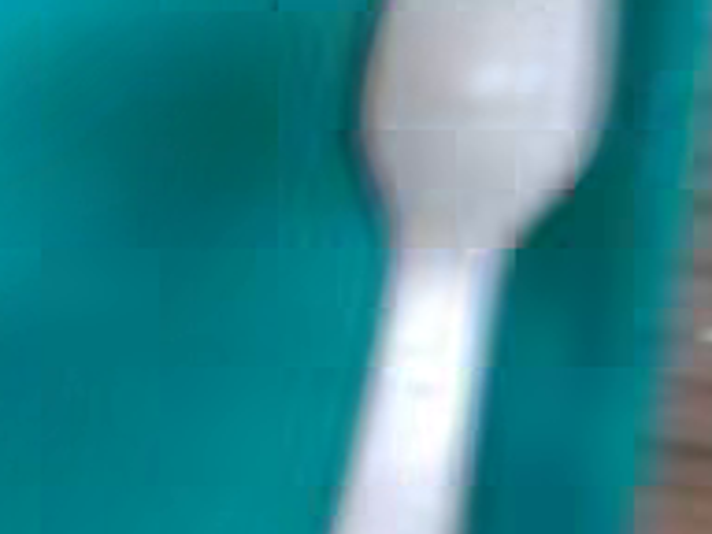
Please report the distance between the lens and the pale fork at 443,372. [m]
0.161 m
What is the distance between the camera and point 205,283 in m?
0.160 m
Depth to point 517,109, please. [m]
0.152 m
